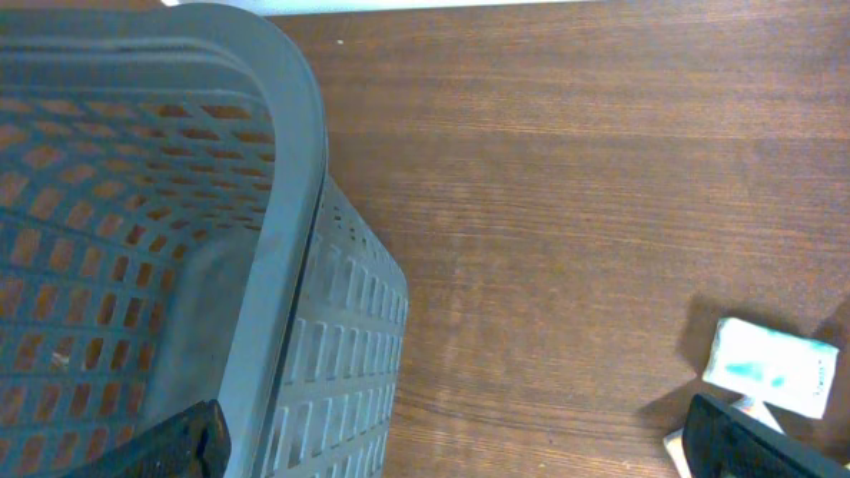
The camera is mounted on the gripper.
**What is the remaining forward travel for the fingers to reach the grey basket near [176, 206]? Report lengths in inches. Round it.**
12 inches

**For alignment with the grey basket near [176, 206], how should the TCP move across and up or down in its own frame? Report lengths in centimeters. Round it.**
left: 24 centimeters, down: 6 centimeters

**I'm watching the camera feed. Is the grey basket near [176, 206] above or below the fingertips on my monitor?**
above

